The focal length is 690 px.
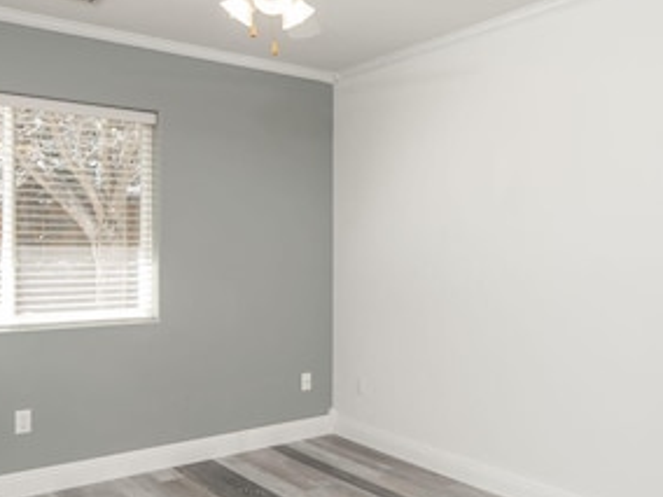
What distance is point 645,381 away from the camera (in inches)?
125

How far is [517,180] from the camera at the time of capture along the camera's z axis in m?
3.78

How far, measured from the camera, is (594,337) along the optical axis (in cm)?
339

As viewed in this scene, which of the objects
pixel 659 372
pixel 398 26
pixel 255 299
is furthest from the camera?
pixel 255 299

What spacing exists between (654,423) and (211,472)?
2.49 m

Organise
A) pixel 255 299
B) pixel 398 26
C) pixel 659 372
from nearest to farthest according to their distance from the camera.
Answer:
pixel 659 372 < pixel 398 26 < pixel 255 299

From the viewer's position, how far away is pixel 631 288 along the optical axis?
3.23 m

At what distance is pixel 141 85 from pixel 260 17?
0.87m

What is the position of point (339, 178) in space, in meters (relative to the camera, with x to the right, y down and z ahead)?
(0.06, -0.51, 5.05)

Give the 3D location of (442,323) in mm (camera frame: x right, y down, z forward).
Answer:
(681, 459, 4234)

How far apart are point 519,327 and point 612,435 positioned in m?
0.73

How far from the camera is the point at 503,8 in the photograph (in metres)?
3.64

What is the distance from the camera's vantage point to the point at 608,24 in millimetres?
3314

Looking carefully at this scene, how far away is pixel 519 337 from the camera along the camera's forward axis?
3765mm

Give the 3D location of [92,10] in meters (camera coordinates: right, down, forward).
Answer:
(-1.27, -1.27, 3.72)

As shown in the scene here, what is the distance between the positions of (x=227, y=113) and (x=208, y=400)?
187 cm

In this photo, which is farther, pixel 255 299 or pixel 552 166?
pixel 255 299

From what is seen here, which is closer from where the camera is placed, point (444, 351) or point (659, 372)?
point (659, 372)

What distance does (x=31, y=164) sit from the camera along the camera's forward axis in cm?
387

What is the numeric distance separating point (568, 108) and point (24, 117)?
115 inches

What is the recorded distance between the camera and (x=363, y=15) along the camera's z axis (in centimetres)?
374

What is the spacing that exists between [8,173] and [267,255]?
1692mm

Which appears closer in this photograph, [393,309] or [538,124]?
[538,124]
